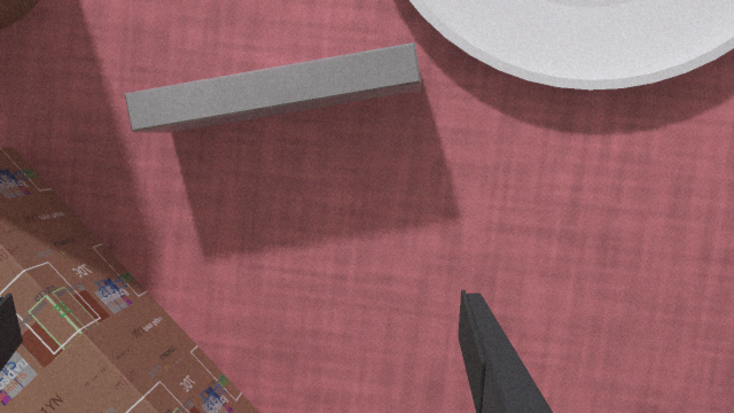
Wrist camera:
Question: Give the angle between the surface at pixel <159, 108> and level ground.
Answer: 0°.

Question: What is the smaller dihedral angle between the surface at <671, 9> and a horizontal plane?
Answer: 14°.

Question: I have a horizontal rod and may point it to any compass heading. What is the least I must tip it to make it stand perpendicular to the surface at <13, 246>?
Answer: 0°.

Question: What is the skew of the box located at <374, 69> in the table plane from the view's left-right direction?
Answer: 9°.

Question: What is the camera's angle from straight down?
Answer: 7°.

